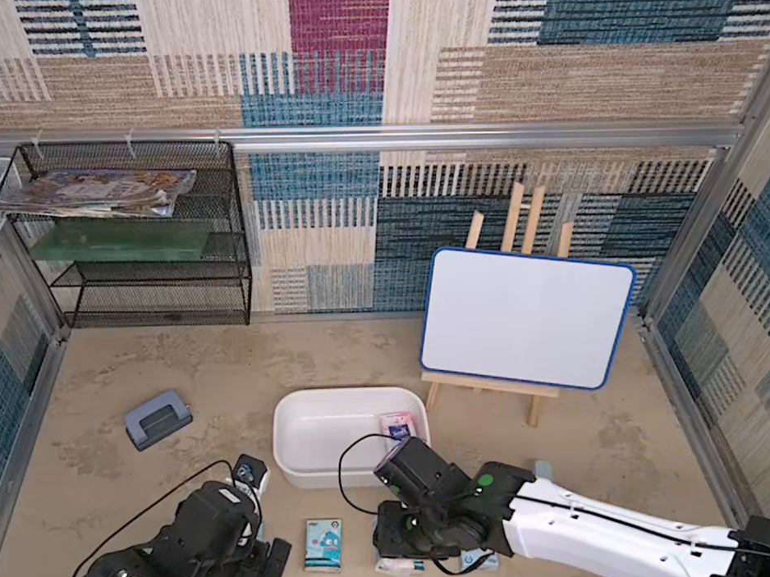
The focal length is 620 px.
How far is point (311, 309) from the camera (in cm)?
125.3
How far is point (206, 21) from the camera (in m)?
0.832
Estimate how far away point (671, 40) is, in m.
0.870
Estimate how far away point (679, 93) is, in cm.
93.4
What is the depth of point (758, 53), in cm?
88.8
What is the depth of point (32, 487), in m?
0.997
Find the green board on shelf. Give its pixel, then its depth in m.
(59, 239), 1.031 m
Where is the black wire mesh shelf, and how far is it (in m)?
(126, 233), 1.093 m
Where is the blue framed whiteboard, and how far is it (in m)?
(484, 313), 0.954 m
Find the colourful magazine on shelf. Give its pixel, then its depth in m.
(121, 192), 0.872 m
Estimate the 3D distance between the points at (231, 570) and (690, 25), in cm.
93.5
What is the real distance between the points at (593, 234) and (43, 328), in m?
1.063
